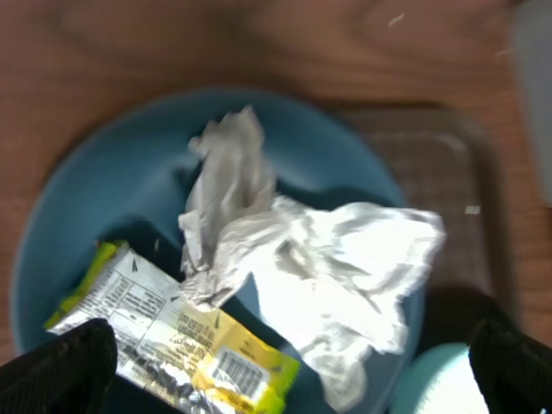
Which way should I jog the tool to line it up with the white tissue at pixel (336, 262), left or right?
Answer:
Right.
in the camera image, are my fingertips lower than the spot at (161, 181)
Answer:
Yes.
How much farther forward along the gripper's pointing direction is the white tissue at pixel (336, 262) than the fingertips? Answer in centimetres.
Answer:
10.2 centimetres.
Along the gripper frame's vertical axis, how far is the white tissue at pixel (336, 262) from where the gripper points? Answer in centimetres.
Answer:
4.6 centimetres down.
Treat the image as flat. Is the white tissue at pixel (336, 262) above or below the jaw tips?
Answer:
Above.
